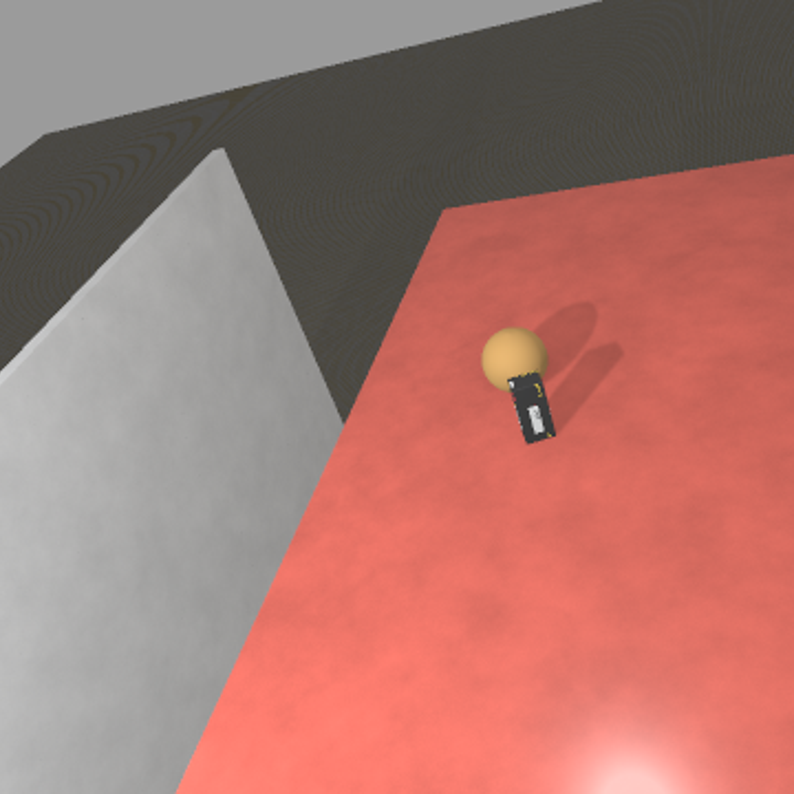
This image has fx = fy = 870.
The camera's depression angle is 35 degrees.
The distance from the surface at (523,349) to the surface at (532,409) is 3 inches.
